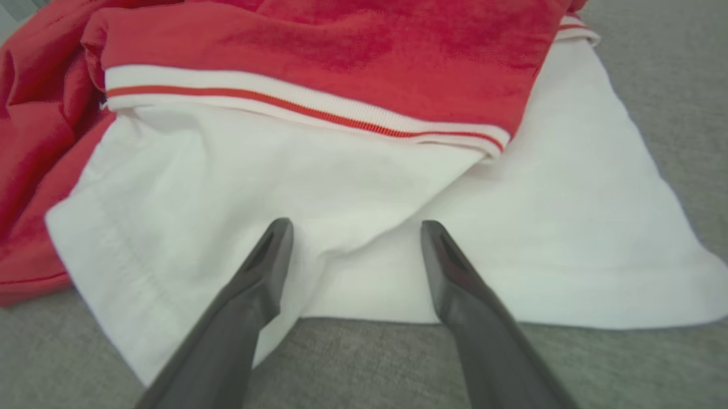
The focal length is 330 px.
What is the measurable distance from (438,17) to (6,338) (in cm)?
20.9

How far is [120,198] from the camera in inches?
4.13

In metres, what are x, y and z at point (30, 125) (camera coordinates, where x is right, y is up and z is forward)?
(-0.158, 0.038, 0.139)

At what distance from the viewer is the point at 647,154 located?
0.115 meters

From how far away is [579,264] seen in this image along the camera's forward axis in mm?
98

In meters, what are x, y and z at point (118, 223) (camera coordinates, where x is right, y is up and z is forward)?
(-0.082, -0.006, 0.101)

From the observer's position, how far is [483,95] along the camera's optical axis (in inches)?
4.79

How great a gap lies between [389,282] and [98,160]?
0.128 meters

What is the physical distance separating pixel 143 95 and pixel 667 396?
7.37 inches

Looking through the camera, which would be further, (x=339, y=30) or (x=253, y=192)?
(x=339, y=30)

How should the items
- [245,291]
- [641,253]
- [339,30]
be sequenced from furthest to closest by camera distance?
[339,30] → [641,253] → [245,291]

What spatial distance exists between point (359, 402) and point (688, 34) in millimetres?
212

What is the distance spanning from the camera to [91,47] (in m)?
0.132

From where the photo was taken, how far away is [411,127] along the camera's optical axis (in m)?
0.115

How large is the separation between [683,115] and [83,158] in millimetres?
242

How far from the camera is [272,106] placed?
4.69 inches

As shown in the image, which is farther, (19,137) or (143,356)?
(19,137)

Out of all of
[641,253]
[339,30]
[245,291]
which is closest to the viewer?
[245,291]

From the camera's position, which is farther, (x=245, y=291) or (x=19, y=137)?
(x=19, y=137)

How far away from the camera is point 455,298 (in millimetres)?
79

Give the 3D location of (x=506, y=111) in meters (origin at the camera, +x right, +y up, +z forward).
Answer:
(0.050, 0.033, 0.117)

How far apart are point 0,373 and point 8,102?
0.136 m

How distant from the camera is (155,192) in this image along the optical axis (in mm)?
107
